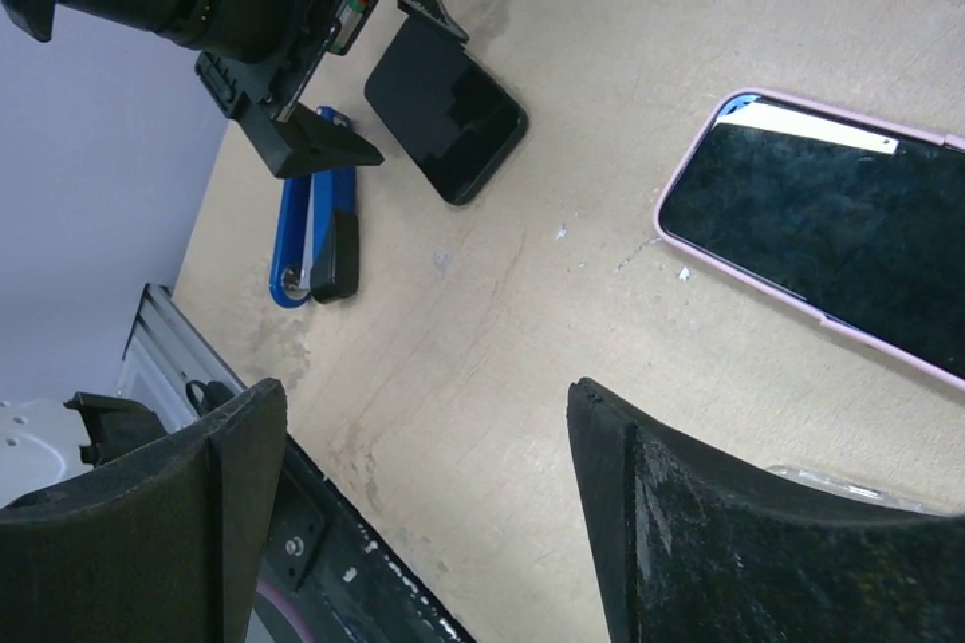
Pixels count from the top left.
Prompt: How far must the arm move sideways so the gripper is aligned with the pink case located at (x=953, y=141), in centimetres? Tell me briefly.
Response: About 18.7 centimeters to the right, I think.

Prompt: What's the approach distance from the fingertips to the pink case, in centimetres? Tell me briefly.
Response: 10.0 centimeters more.

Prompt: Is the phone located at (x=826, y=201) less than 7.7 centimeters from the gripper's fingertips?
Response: No.

